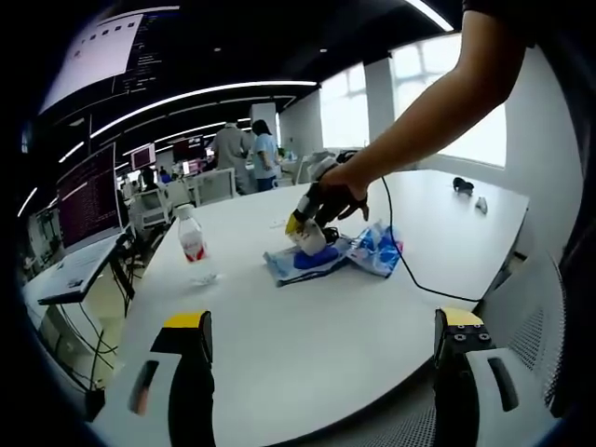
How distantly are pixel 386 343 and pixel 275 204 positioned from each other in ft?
2.573

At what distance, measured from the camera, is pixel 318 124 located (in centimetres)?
460.0

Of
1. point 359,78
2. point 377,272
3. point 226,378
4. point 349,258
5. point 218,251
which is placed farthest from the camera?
point 359,78

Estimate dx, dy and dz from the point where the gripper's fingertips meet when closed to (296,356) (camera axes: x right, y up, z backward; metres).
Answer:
(-0.025, -0.121, -0.105)

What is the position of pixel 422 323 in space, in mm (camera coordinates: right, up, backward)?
(164, -146, -252)

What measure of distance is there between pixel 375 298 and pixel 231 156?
2807 millimetres

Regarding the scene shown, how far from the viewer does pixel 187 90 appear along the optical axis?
2.766 m

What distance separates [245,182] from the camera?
9.032 ft

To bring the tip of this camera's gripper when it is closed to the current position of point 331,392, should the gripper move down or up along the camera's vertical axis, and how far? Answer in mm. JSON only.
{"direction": "down", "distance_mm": 142}

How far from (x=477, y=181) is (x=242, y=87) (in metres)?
5.267

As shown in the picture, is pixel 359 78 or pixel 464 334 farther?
pixel 359 78

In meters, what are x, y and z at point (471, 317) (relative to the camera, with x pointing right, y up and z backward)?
(0.087, -0.049, -0.078)

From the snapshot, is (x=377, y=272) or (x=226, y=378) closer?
(x=226, y=378)

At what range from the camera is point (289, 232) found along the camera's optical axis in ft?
1.423

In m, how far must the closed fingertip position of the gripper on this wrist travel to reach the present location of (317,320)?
0.188

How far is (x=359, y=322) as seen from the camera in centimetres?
27.6

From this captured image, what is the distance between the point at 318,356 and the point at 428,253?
0.357 meters

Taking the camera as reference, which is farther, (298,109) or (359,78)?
(298,109)

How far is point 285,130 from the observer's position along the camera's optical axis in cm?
633.1

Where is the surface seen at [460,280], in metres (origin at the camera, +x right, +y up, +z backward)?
(0.297, -0.105, -0.320)

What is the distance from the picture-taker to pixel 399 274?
0.375 metres

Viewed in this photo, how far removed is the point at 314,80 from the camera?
383.4 centimetres

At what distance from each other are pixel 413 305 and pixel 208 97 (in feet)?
18.711

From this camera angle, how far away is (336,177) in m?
0.360

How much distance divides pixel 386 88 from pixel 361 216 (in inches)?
119.63

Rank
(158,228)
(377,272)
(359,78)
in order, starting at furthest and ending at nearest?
(359,78)
(158,228)
(377,272)

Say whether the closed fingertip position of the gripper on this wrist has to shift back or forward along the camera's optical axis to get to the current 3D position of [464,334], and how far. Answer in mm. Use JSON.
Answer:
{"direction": "back", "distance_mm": 58}
